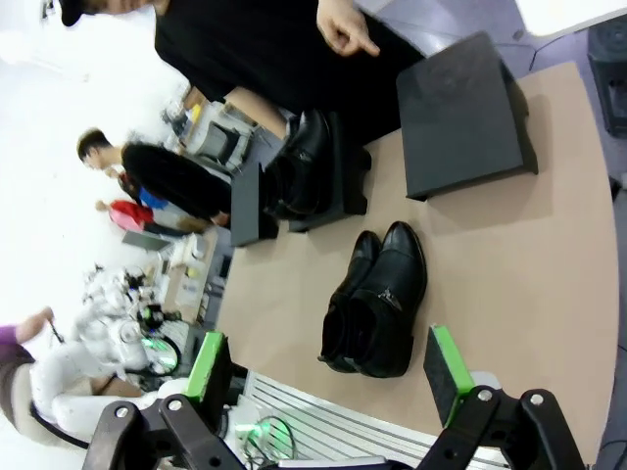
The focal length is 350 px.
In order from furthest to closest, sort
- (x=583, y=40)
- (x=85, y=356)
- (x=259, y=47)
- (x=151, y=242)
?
(x=151, y=242), (x=583, y=40), (x=85, y=356), (x=259, y=47)

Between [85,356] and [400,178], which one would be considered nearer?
[400,178]

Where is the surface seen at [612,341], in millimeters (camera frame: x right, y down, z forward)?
(347, 115, 296)

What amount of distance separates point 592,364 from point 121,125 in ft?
17.986

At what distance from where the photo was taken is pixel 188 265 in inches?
78.82

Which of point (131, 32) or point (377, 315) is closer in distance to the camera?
point (377, 315)

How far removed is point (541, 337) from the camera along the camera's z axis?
378mm

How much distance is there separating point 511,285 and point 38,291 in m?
4.887

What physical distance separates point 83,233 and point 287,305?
437.4cm

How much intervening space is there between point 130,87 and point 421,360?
5.217 m

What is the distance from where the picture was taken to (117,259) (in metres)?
4.377

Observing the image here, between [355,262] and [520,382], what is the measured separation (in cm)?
36.2

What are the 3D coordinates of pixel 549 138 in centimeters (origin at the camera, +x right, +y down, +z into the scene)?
(35.6, -15.7, 44.2)

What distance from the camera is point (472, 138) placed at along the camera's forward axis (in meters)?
0.478

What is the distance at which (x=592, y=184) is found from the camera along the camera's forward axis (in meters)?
0.370

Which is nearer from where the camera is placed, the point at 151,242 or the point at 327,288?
the point at 327,288

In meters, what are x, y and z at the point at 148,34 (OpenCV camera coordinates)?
(-1.995, -2.495, 3.442)

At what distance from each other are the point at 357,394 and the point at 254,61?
729 millimetres

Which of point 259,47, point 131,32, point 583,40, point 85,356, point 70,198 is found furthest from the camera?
point 70,198

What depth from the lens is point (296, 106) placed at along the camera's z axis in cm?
84.4

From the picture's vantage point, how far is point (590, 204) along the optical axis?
14.48 inches

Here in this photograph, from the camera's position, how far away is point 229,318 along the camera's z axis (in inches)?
45.29

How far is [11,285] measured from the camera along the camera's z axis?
10.594 feet
